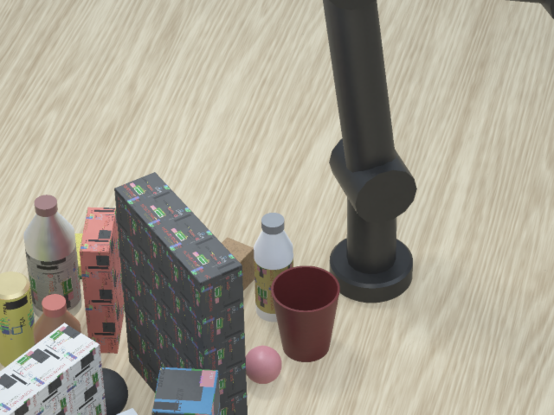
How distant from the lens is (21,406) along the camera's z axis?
2482 millimetres

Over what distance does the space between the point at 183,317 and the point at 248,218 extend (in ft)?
1.575

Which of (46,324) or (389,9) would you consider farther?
(389,9)

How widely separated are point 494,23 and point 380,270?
25.97 inches

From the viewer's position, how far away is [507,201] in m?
3.057

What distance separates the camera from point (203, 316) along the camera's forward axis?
8.284 feet

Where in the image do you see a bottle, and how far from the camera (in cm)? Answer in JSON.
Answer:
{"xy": [270, 262], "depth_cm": 280.3}

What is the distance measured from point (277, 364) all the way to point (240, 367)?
152 mm

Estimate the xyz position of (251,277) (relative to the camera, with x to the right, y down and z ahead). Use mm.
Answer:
(-35, 97, 2927)

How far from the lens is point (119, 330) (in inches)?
111.75

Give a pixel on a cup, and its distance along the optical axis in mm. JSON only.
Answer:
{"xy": [305, 310], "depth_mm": 2737}

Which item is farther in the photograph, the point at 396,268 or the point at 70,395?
the point at 396,268

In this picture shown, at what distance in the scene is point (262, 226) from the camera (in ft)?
9.142

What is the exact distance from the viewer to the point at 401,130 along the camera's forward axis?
125.35 inches

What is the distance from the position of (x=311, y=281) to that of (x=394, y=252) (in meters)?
0.144

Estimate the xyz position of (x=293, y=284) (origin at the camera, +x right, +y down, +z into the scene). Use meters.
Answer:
(0.021, 0.101, 2.811)

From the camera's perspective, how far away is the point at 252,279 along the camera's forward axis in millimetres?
2931

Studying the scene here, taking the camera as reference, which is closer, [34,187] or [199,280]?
[199,280]

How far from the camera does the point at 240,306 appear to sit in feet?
8.368
